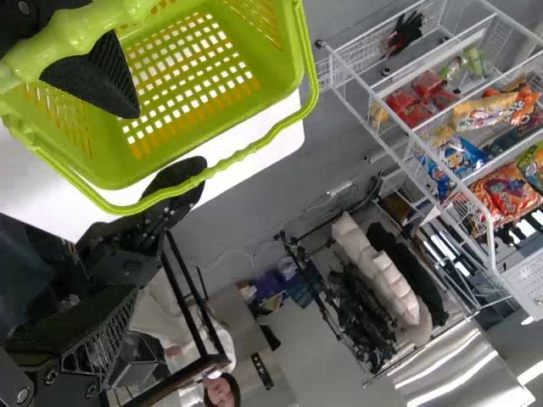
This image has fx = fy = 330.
From the lens, point x=349, y=19 is about 1.59 metres away.
Point x=314, y=246 and point x=383, y=159 sit about 1.23 metres from each other.
Seen from the camera, point x=306, y=353 lies further off than point x=314, y=153 by about 1.72 metres.
Looking through the camera, point x=383, y=159 is about 3.20 metres away.
Seen from the camera, of point x=299, y=156 and point x=314, y=246 the further one is point x=314, y=246.
The vector from point x=306, y=353 to point x=327, y=124 has a length of 3.16 metres.
In camera coordinates, point x=327, y=124 has a depth of 2.33 metres.
